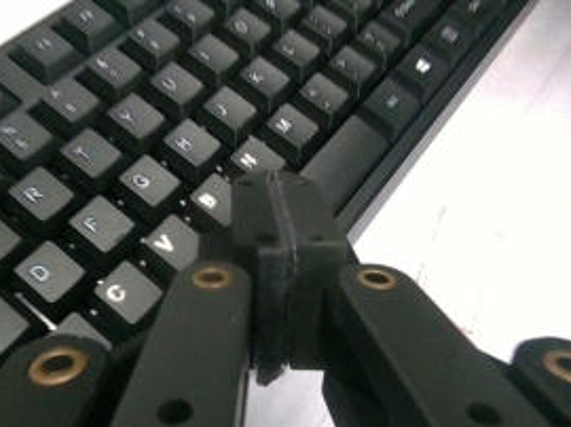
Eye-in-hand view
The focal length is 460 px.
Prompt: How much is the width of the key located at (51,280)?
Response: 1.7 centimetres

